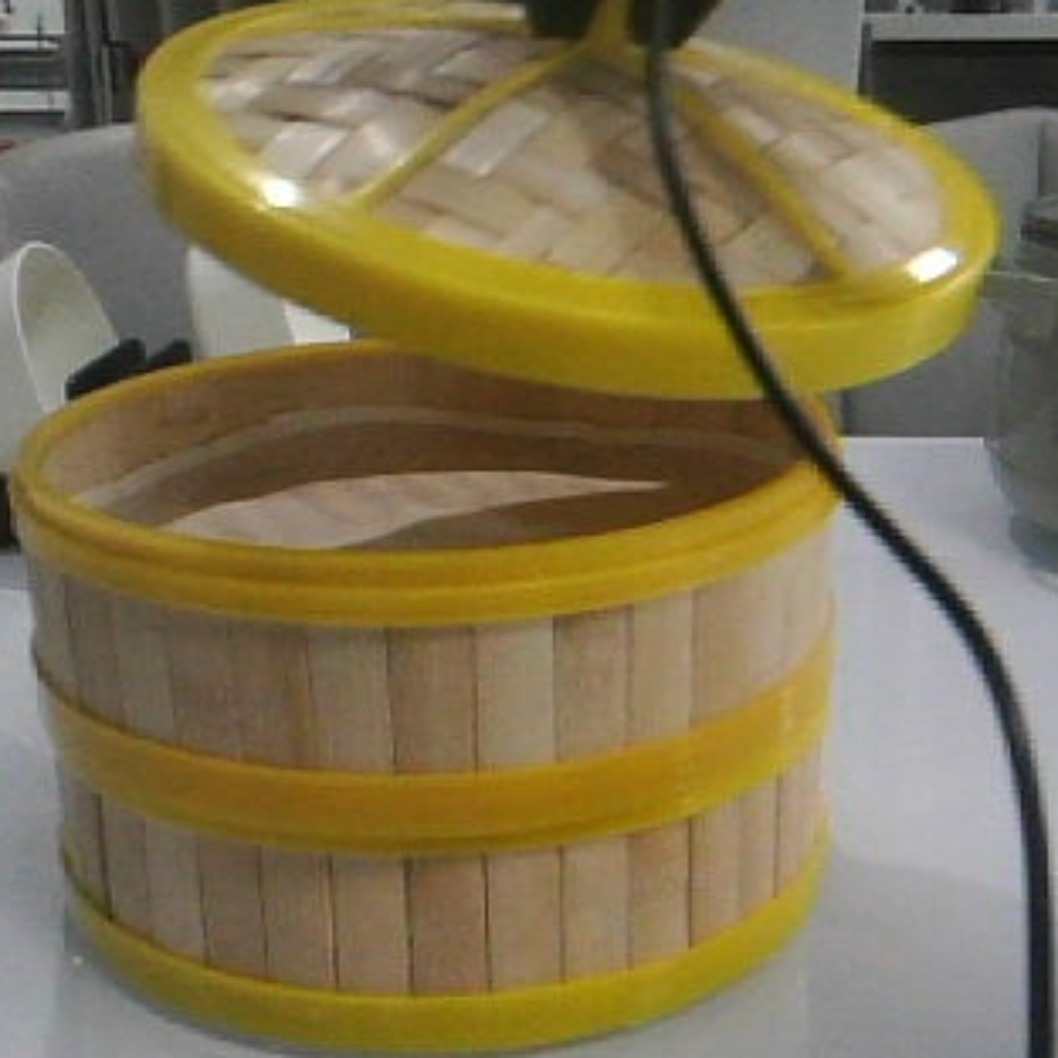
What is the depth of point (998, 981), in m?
0.44
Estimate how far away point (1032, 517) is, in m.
0.73
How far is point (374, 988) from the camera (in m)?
0.39
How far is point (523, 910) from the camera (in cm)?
39.0
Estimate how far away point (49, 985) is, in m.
0.44
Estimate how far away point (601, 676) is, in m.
0.37
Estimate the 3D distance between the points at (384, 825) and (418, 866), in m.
0.01
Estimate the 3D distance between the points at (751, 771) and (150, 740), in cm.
14.4
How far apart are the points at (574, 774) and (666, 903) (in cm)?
4.9
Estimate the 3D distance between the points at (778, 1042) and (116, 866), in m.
0.17
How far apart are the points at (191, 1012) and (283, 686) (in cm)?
9.8
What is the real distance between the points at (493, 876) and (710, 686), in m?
0.07
